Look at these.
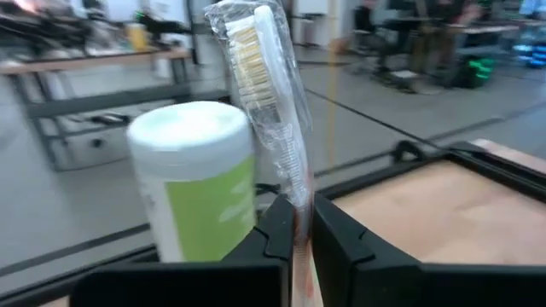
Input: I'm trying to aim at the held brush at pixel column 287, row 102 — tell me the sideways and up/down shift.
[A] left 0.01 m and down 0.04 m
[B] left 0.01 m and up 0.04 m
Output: B
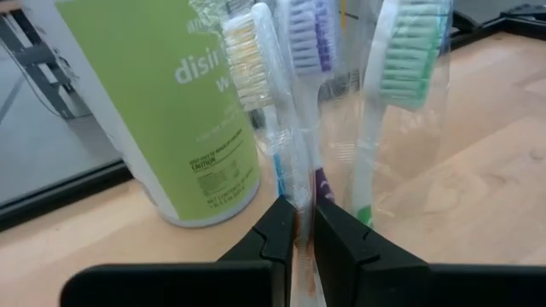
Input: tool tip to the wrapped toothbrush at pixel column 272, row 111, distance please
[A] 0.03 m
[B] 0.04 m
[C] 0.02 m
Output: B
